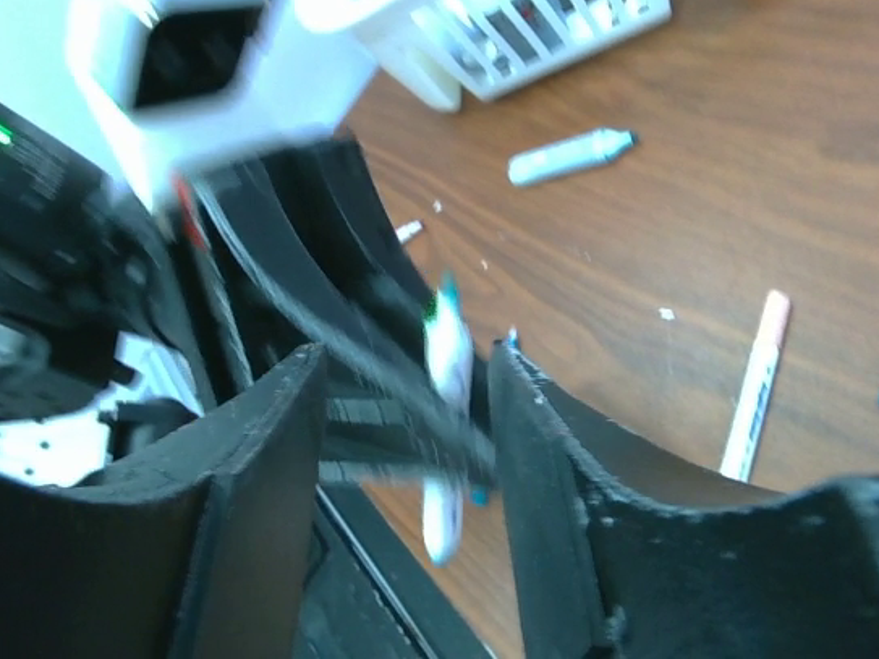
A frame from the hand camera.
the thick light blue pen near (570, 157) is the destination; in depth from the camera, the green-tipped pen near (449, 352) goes farther
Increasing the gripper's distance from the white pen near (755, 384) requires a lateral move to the left.
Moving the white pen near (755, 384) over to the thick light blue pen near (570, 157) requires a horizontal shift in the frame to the left.
